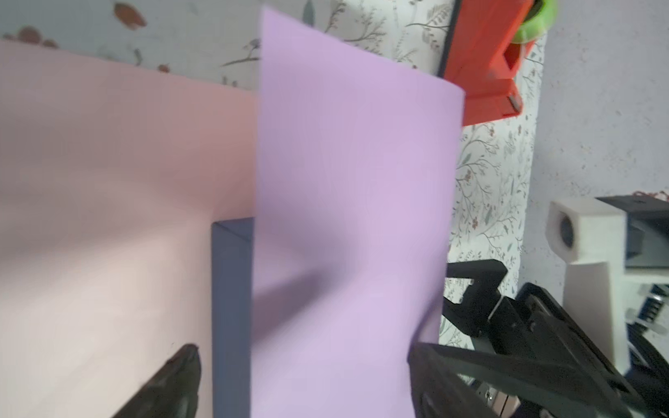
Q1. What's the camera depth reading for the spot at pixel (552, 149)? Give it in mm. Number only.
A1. 591

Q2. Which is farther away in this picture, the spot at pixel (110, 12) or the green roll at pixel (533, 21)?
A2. green roll at pixel (533, 21)

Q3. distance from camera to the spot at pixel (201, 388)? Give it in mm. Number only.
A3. 153

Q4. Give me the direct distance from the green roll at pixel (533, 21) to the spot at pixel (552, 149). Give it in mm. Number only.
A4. 416

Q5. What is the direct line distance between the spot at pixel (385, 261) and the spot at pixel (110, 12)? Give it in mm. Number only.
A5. 155

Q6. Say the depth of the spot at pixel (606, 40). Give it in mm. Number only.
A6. 525

